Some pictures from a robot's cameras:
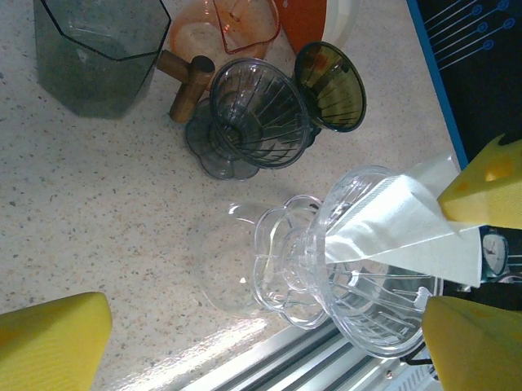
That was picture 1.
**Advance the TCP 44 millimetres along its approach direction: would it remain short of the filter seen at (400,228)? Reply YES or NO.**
YES

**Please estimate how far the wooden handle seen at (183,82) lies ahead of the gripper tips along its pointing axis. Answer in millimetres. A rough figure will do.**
208

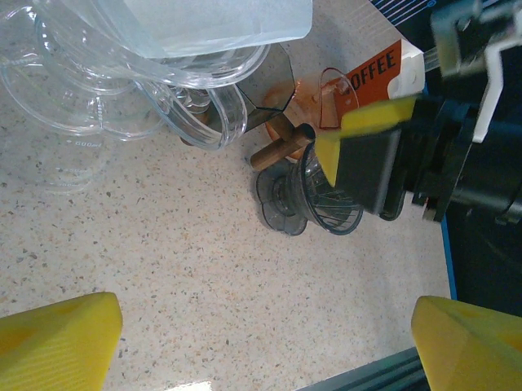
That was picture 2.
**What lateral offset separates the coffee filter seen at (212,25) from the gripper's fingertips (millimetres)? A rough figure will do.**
17 left

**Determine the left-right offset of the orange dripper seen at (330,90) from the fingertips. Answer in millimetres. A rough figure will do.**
81 right

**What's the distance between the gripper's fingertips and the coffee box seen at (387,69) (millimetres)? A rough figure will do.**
440

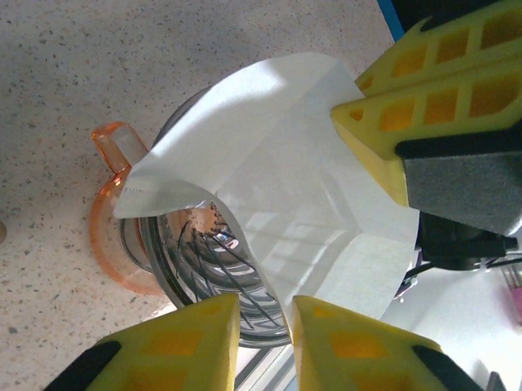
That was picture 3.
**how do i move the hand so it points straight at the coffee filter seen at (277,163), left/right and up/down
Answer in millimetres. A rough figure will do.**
5 right, then 23 up

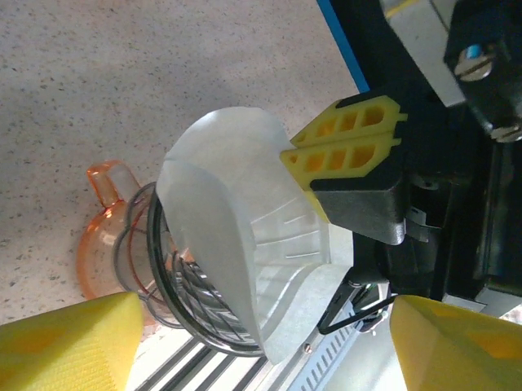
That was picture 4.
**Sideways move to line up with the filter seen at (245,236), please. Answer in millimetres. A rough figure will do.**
7 left

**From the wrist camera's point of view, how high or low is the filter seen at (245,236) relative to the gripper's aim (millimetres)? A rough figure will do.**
8 up

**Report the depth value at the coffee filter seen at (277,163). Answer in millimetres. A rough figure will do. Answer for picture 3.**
137

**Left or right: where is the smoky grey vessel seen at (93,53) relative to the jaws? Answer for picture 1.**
left

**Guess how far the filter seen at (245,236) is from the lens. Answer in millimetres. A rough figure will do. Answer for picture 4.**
113

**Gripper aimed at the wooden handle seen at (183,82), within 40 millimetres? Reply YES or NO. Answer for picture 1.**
NO

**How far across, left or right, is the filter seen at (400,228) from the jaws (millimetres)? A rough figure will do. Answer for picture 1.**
66 right

